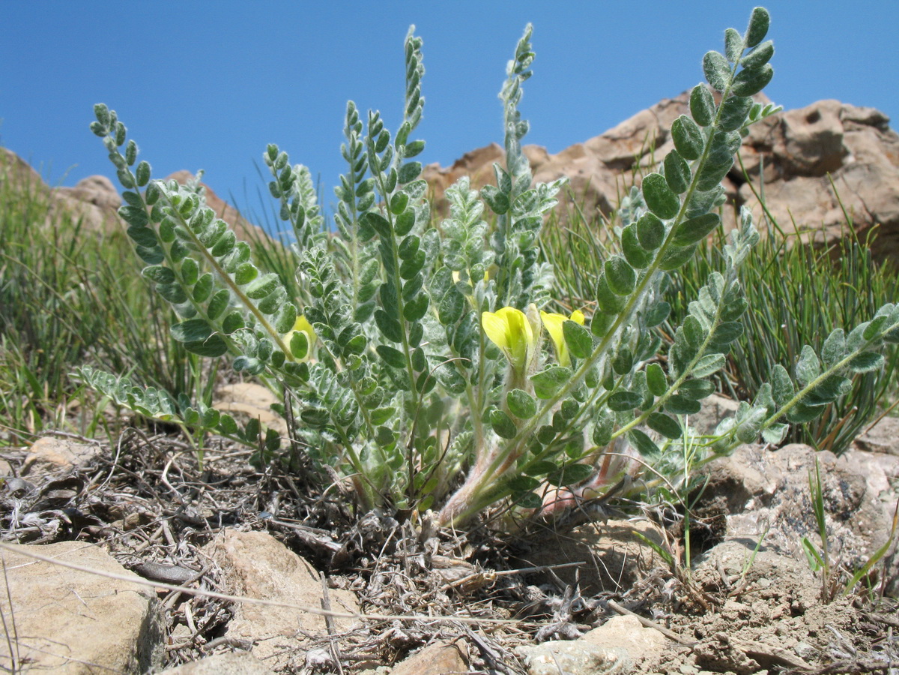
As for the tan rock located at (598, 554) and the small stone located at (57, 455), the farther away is the small stone.
